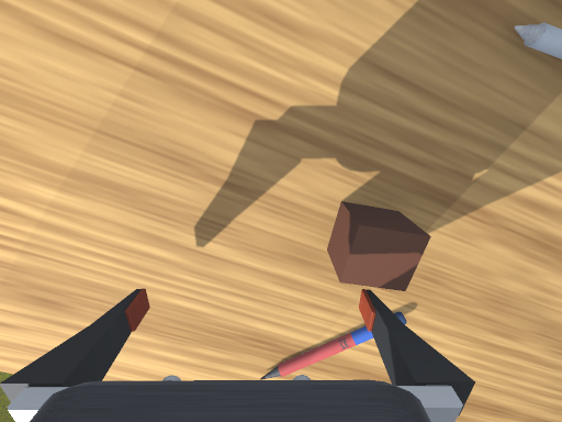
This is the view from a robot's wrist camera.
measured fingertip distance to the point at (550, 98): 16.0cm
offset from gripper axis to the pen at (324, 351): 4.0cm to the right and 5.7cm down
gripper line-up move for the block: 5.2cm to the right and 3.0cm up
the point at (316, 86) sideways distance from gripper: 2.8cm to the right
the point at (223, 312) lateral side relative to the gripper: left
